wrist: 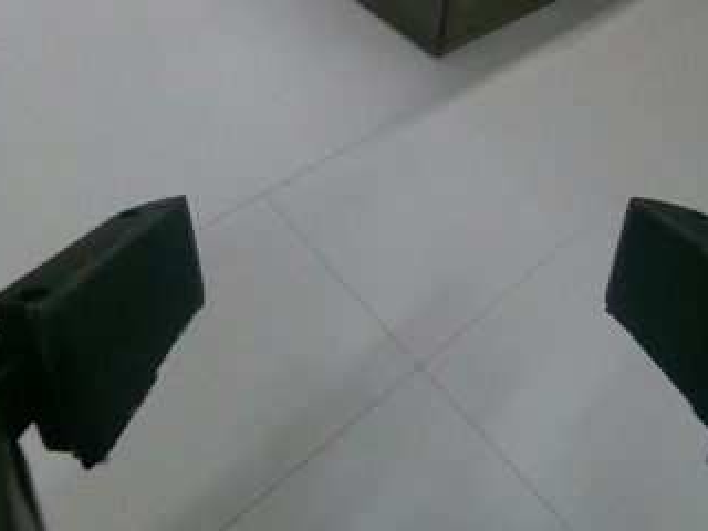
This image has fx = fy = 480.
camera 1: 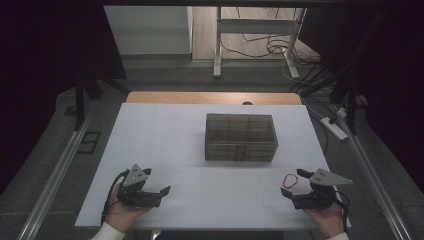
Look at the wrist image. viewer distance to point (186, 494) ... 5.2 inches.
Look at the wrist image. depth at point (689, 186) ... 8.0 inches.
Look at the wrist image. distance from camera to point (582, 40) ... 10.1 inches.
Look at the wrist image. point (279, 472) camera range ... 5.4 inches.
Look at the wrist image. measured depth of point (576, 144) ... 8.4 inches.
